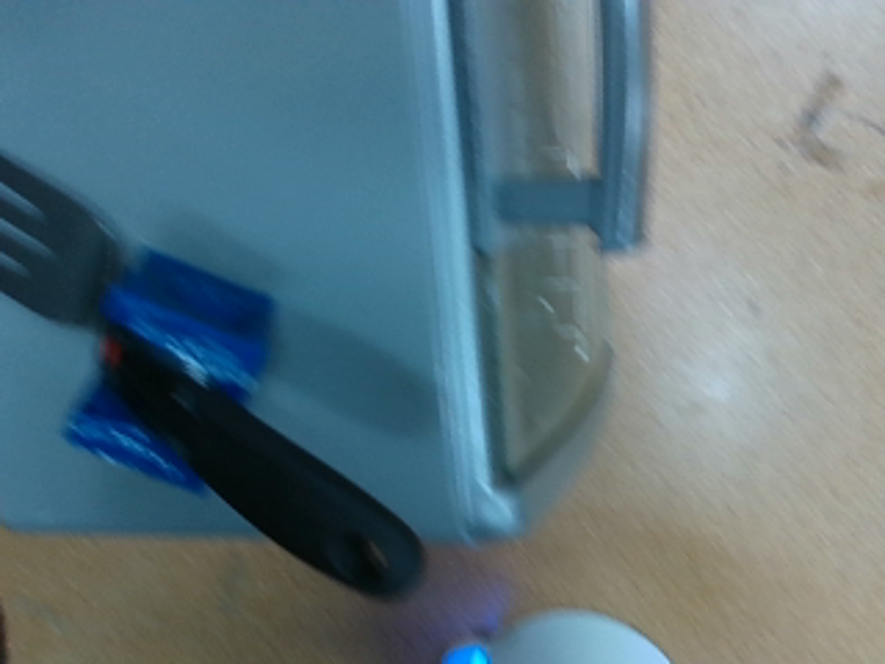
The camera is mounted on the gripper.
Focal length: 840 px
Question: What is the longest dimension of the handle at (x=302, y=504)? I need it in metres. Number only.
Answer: 0.105

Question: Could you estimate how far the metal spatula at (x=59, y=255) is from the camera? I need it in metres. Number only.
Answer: 0.272

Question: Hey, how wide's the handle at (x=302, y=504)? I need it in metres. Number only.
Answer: 0.022

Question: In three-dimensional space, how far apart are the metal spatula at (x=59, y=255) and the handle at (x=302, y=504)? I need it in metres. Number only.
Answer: 0.127

